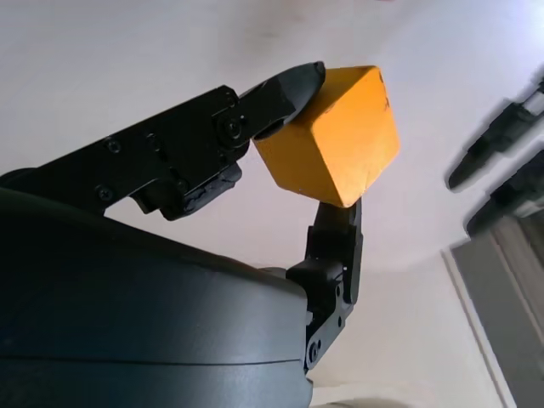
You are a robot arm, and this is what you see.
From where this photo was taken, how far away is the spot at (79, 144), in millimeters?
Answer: 352
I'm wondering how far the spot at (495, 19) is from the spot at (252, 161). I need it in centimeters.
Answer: 27.3
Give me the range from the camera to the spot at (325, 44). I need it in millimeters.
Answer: 281
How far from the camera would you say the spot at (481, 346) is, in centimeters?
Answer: 118.9
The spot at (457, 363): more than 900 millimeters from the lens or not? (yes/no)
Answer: yes
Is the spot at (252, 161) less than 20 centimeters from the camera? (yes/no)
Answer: no
